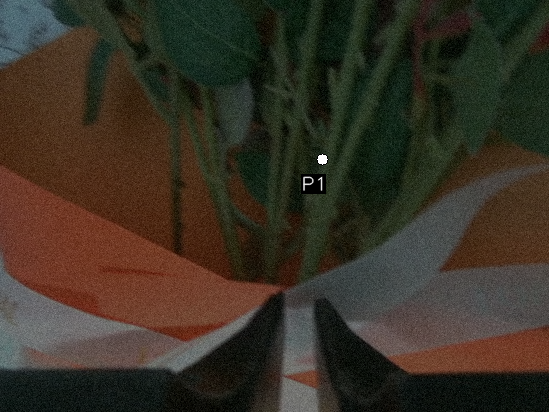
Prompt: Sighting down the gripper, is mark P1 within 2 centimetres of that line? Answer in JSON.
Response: {"estimate": false}

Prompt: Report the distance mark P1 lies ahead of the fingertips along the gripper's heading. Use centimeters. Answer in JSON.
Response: {"estimate_cm": 4}

